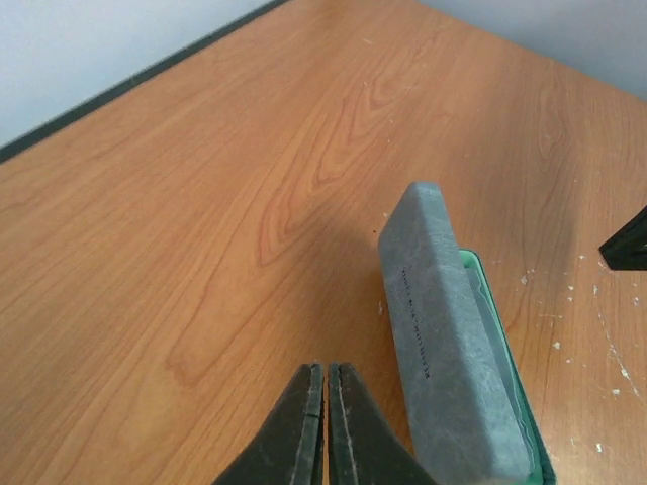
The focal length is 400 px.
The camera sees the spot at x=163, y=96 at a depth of 36.1 centimeters.
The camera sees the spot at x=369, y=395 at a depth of 7.4 centimeters.
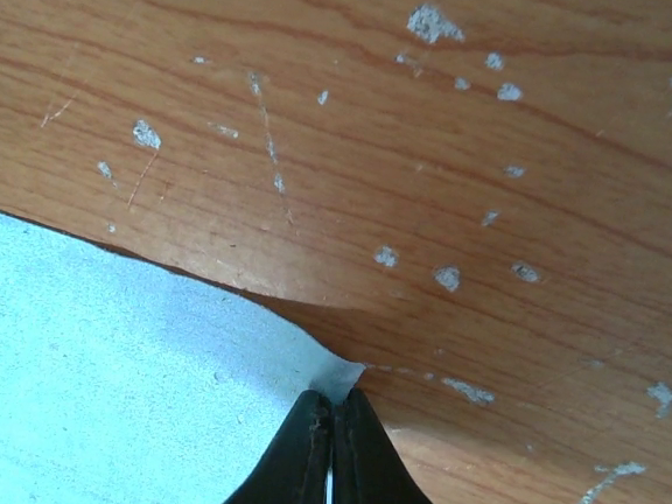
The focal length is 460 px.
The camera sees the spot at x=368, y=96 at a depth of 7.9 centimeters.
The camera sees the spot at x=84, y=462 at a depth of 11.8 centimeters.
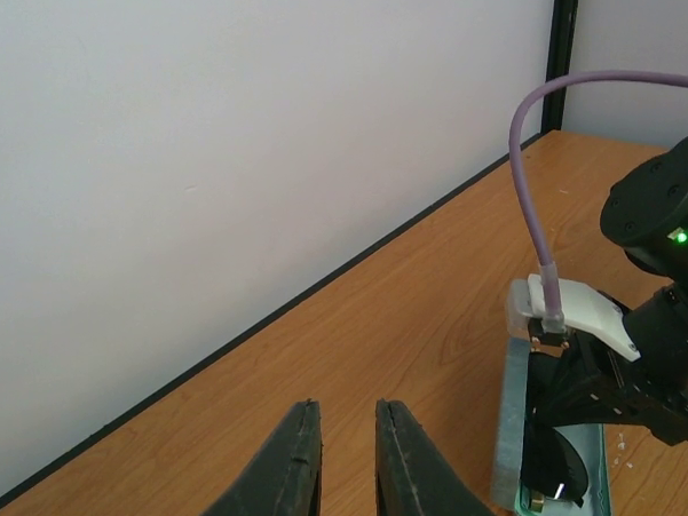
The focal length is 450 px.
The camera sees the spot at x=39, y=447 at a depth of 44.0 centimeters.
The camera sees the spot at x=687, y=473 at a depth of 34.2 centimeters.
